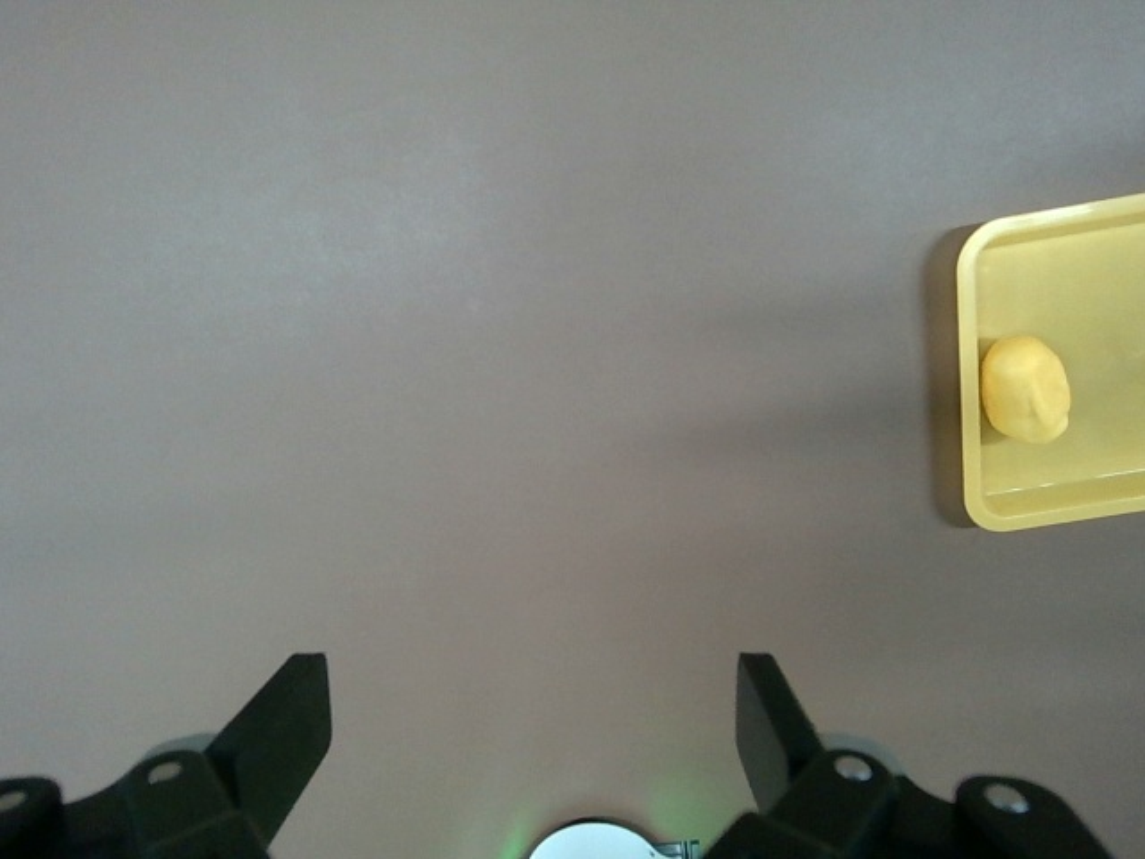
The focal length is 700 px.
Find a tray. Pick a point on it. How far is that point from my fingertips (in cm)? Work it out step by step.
Where the fingertips would meet: pixel (534, 699), depth ≈ 16.4 cm
Tray: pixel (1076, 269), depth ≈ 56.4 cm
Forward = object depth − fingertip depth = 56.4 − 16.4 = 40.0 cm
Right of the fingertips ≈ 41.9 cm
Down from the fingertips ≈ -20.0 cm
Distance = √(forward² + right² + down²) = √(40.0² + 41.9² + (-20.0)²) = 61.3 cm
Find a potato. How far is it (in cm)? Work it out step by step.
Pixel: (1026, 387)
Opposite edges: (1026, 335), (1026, 442)
Span in the image = 442 − 335 = 107 px
True span ≈ 8.8 cm
Distance = focal length × true span / span in the image = 700 × 8.8 / 107 = 57.6 cm
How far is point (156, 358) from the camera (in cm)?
59.4
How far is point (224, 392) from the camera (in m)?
0.600
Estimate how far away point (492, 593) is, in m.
0.639
